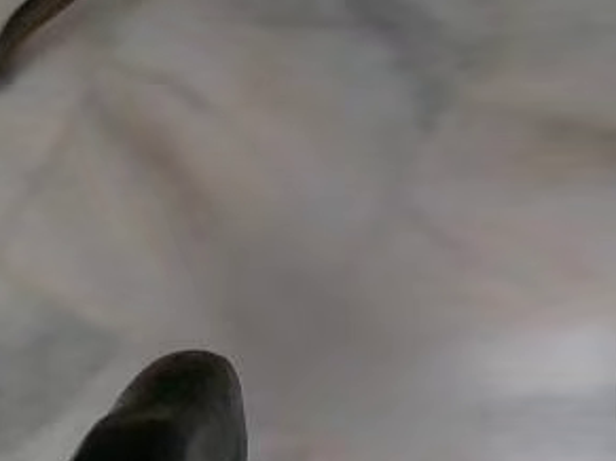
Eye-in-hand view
how far between the point at (384,231) and the point at (394,98)
Report lengths in centimeters.
11.6 centimetres.
Work out whether the point at (384,231) or the point at (115,37) is the more distant one.
The point at (115,37).
Tell me the distance from the viewpoint to the point at (83,210). Report lengths in centimeters.
77.5 centimetres.
How much is the distance from the point at (115,37) to the point at (83,210) (centimeters)?
16.8 centimetres.
Could you tell me how far apart the point at (204,195) and the point at (506,409) really are (centimeters)?
30.9 centimetres.
I want to know how far the point at (506,409) is from the camera. Report lengths in centimeters.
62.3 centimetres.
How far from the camera would you say the point at (204,195) is (centimeters)?
74.1 centimetres.
How far away does the point at (134,62) sit from the point where this was shot (centimeters)?
80.9 centimetres.
